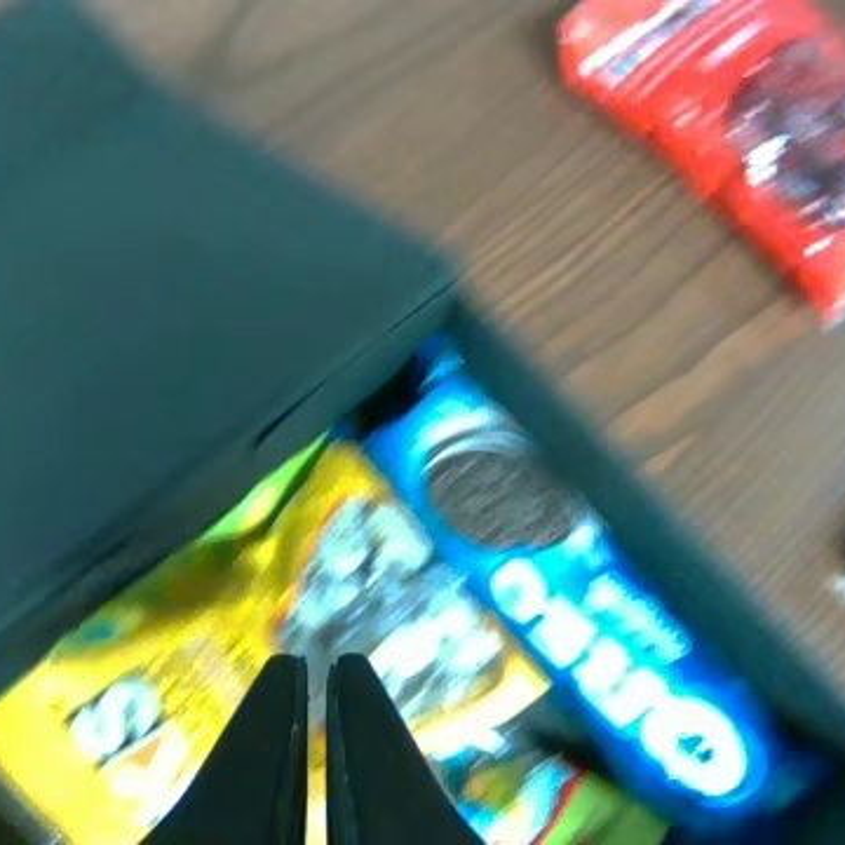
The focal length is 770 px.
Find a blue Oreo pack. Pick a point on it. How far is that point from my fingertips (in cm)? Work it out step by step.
Where the fingertips would meet: at (306, 693), depth ≈ 9.5 cm
Blue Oreo pack: at (695, 752), depth ≈ 21.6 cm
Forward = object depth - fingertip depth = 21.6 - 9.5 = 12.1 cm
Right of the fingertips ≈ 11.0 cm
Down from the fingertips ≈ 6.0 cm
Straight-line distance = √(forward² + right² + down²) = √(12.1² + 11.0² + 6.0²) = 17.4 cm
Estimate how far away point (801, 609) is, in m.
0.28
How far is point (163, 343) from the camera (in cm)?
23.1
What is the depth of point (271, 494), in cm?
25.3
